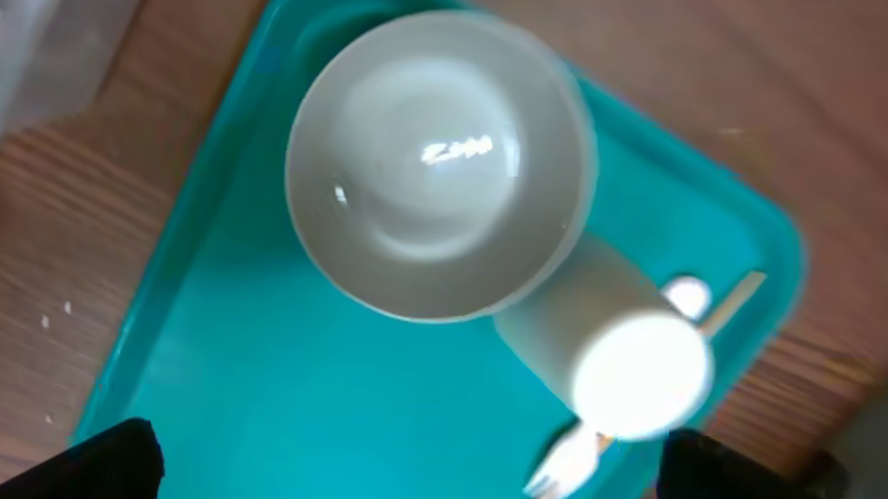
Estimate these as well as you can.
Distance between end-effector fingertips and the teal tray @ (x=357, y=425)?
204 mm
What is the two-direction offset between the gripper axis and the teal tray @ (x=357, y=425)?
left: 30 mm / down: 136 mm
